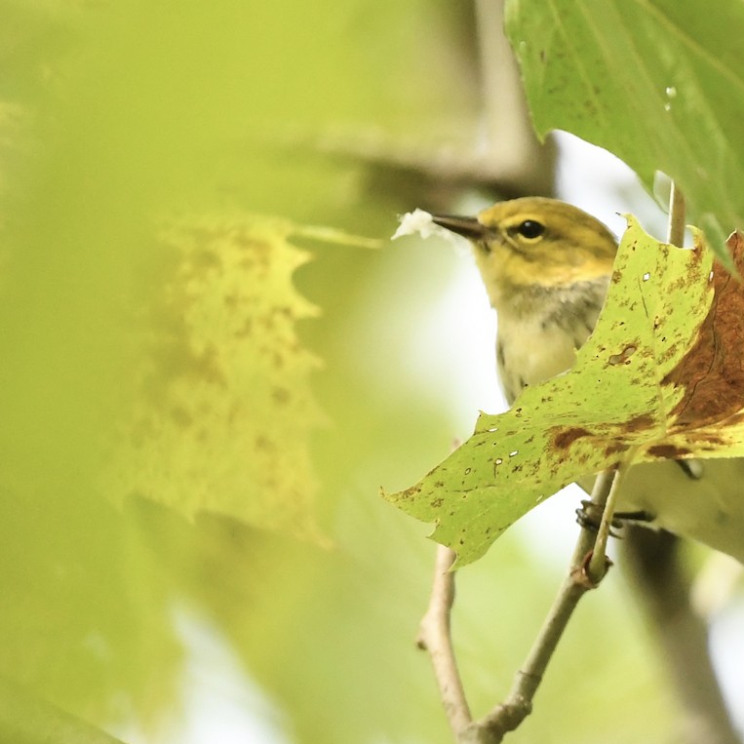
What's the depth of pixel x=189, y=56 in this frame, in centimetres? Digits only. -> 25.1
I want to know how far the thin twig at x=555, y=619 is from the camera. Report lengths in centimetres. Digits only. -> 33.7
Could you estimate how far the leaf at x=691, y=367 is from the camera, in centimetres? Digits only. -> 30.0
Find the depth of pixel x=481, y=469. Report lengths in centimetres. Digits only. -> 29.0
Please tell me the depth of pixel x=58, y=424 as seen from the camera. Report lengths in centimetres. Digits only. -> 27.8
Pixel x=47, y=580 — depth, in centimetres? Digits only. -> 30.0
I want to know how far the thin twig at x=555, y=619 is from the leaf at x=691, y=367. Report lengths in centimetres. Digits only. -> 6.5
